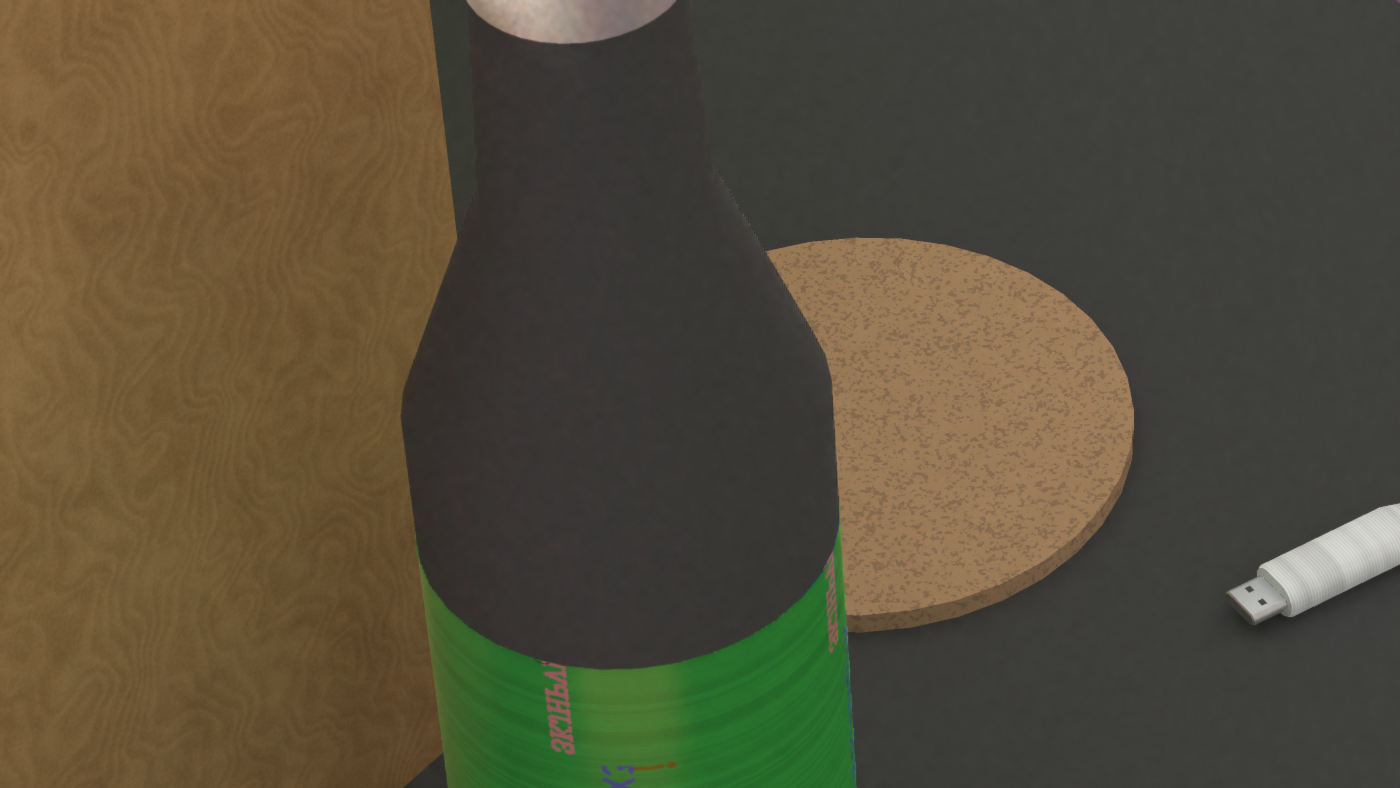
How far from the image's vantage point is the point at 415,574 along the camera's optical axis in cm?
90.8

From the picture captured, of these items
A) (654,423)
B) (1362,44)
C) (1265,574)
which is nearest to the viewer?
(654,423)

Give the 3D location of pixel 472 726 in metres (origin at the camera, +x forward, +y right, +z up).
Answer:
(0.811, -0.032, -0.047)

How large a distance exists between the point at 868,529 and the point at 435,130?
13.8cm

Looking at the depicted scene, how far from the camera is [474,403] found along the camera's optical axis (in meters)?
0.77

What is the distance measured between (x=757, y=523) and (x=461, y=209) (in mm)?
268

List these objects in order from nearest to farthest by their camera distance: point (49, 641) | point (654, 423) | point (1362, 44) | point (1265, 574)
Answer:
point (654, 423), point (49, 641), point (1265, 574), point (1362, 44)

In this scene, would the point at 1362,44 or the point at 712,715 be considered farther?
the point at 1362,44

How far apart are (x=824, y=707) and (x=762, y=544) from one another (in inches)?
1.67

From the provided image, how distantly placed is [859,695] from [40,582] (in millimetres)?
167

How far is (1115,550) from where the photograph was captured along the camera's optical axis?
0.96 metres

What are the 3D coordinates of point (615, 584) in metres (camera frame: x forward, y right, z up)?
(0.777, -0.011, -0.026)

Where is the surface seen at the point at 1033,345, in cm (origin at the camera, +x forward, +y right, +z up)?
(99.5, 5.8, 0.8)

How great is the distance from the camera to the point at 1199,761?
0.93 m

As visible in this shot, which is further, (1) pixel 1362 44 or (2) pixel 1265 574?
(1) pixel 1362 44

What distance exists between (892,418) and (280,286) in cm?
16.8

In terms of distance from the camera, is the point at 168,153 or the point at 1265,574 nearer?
the point at 168,153

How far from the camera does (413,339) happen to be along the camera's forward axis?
0.88m

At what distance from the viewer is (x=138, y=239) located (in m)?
0.81

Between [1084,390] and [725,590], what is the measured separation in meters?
0.21

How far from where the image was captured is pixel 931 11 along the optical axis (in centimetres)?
107.0

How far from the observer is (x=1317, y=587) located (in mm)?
945

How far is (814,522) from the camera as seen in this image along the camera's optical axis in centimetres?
79.1
